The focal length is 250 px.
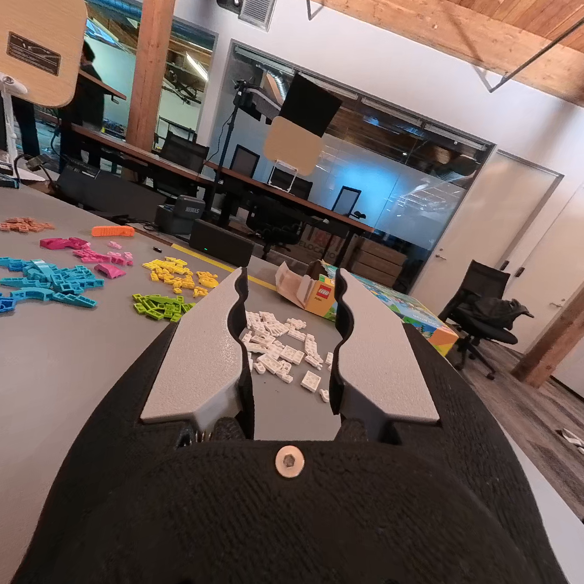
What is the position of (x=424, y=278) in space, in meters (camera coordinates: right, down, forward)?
(2.073, -0.208, 3.843)

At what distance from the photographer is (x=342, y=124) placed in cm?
345.9

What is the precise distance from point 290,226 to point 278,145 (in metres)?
1.02

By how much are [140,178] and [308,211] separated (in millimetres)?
1750

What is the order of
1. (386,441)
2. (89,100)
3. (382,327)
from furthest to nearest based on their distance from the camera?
(89,100) → (382,327) → (386,441)

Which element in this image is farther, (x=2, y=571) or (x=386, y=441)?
(x=2, y=571)

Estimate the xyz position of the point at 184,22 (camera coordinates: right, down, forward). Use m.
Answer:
(-1.408, -3.526, 3.201)

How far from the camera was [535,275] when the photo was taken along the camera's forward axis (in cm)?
359.6

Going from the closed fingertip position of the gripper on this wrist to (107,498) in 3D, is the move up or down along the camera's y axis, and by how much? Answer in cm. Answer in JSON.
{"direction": "down", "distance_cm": 5.4}

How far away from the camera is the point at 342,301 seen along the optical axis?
0.11m

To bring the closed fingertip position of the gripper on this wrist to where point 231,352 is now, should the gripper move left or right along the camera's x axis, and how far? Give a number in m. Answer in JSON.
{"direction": "left", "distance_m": 0.019}

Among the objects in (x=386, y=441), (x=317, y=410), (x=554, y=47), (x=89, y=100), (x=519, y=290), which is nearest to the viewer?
(x=386, y=441)

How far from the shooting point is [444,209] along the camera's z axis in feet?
11.60

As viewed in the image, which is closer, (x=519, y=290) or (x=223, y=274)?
(x=223, y=274)

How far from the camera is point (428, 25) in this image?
2859 mm

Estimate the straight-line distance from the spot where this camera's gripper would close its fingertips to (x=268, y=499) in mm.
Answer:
120

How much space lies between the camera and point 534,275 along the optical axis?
360.2cm

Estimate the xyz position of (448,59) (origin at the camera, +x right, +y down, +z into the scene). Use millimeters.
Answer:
(1902, -2823, 2978)

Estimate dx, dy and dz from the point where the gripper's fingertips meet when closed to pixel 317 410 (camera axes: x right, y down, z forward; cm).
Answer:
(2.4, 12.3, 7.4)

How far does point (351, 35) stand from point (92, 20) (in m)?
3.74

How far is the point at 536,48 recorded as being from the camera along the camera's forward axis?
2770 mm

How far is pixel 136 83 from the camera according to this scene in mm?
2326

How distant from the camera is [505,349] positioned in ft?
12.46

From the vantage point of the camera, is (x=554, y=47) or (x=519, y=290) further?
(x=519, y=290)

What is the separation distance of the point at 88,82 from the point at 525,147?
472.6cm

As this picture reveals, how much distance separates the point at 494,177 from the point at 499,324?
2.16 meters

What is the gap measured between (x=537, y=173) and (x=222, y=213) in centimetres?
410.3
